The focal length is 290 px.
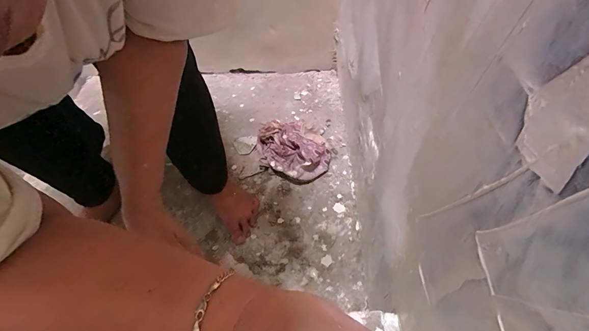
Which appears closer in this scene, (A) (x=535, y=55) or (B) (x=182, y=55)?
(A) (x=535, y=55)

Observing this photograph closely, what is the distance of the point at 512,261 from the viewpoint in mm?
146

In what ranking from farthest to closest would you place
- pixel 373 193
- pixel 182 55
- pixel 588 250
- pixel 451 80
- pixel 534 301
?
pixel 373 193 → pixel 182 55 → pixel 451 80 → pixel 534 301 → pixel 588 250

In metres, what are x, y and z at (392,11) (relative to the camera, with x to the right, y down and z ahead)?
(0.125, -0.195, 0.373)

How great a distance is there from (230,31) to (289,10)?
0.212 meters

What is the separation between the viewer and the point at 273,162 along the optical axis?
0.744 meters

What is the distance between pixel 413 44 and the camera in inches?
11.64

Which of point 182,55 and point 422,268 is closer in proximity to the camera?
point 422,268

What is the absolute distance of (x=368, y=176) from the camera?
0.480 m

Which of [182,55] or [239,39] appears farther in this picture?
[239,39]

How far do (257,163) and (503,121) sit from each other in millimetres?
646

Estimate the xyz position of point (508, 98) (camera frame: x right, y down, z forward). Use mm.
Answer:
(111, -35, 152)

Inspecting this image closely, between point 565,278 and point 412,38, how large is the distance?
25.3cm

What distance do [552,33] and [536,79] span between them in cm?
1.9

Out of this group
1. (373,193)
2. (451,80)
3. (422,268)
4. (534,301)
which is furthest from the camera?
(373,193)

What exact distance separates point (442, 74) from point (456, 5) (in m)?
0.047

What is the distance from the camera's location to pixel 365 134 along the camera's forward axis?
0.510 meters

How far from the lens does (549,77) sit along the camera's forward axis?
0.420ft

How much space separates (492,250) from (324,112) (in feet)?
2.367

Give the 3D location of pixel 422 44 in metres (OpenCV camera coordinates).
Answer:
(0.118, -0.112, 0.270)

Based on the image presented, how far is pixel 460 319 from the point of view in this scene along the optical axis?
0.200 metres

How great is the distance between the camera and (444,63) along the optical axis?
223mm

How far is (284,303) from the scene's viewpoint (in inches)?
6.59
